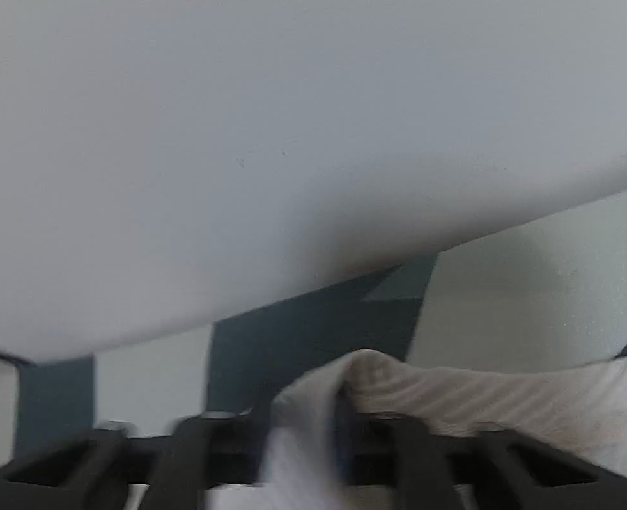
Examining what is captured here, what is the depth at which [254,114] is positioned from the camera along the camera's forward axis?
0.157 meters

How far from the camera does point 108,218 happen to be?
0.194 meters

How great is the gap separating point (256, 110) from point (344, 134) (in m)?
0.031

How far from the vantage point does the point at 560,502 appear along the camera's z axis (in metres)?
0.058

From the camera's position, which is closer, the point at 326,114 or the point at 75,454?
the point at 75,454

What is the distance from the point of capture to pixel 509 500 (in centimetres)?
6.3

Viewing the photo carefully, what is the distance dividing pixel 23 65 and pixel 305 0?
0.099 m

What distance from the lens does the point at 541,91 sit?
5.68 inches

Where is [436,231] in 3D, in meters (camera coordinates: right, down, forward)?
(0.051, -0.010, 0.194)

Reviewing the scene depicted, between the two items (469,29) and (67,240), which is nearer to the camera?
(469,29)

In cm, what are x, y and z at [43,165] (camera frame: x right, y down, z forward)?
(-10.8, -3.7, 17.0)

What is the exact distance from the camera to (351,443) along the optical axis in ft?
0.301

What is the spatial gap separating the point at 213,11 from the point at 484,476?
138 millimetres

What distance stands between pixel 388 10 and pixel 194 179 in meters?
0.095

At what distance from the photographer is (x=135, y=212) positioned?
0.629ft

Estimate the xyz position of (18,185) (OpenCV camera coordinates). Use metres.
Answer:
(-0.126, -0.031, 0.178)

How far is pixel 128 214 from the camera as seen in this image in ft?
0.632

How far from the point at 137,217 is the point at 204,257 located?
35mm

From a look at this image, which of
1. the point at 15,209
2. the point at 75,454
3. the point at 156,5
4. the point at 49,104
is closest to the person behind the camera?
the point at 75,454

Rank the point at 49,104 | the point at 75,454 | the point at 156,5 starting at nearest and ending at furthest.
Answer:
the point at 75,454
the point at 156,5
the point at 49,104

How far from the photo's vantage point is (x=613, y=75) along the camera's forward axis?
13.5 centimetres

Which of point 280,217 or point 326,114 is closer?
point 326,114

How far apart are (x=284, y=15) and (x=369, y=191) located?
76 mm
